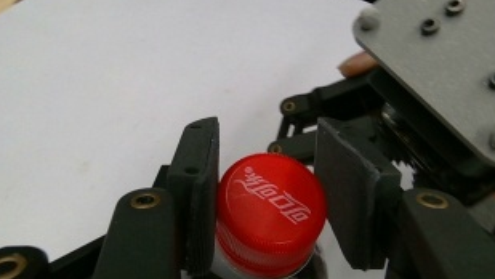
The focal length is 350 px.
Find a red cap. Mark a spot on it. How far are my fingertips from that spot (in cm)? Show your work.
Where the fingertips would meet: at (275, 164), depth ≈ 11.2 cm
Red cap: at (269, 193), depth ≈ 8.9 cm
Ahead = object depth - fingertip depth = 8.9 - 11.2 = -2.3 cm
Right of the fingertips ≈ -0.4 cm
Down from the fingertips ≈ 0.6 cm
Straight-line distance = √(ahead² + right² + down²) = √((-2.3)² + (-0.4)² + 0.6²) = 2.4 cm
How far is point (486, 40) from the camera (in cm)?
8.9
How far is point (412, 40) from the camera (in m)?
0.096
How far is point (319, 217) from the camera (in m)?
0.086
